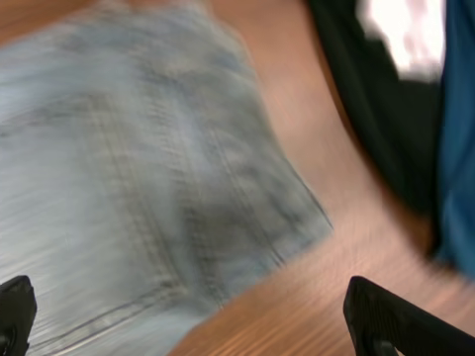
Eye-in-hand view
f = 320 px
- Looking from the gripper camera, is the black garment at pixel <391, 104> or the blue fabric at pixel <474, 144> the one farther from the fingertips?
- The blue fabric.
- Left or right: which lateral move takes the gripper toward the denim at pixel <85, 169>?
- Left.
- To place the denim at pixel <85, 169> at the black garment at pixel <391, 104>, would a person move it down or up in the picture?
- Up.
